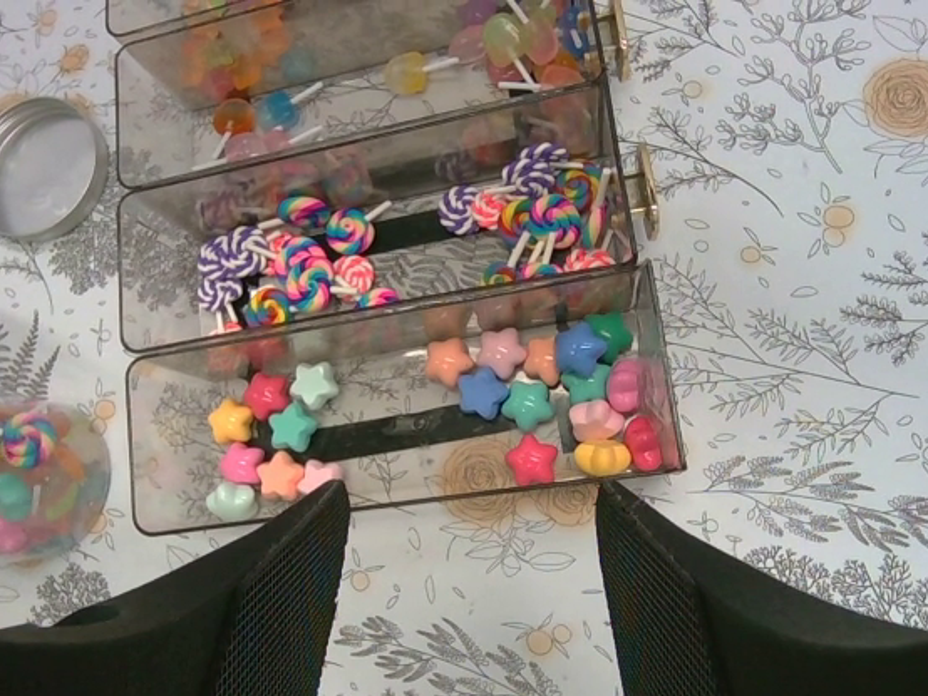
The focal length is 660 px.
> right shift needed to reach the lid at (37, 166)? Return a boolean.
False
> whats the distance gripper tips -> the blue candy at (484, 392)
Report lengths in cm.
About 15.5 centimeters
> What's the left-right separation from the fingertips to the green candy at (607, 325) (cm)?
Right: 5.9 centimeters
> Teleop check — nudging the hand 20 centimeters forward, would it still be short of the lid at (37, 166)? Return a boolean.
True
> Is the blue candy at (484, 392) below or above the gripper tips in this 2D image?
Above
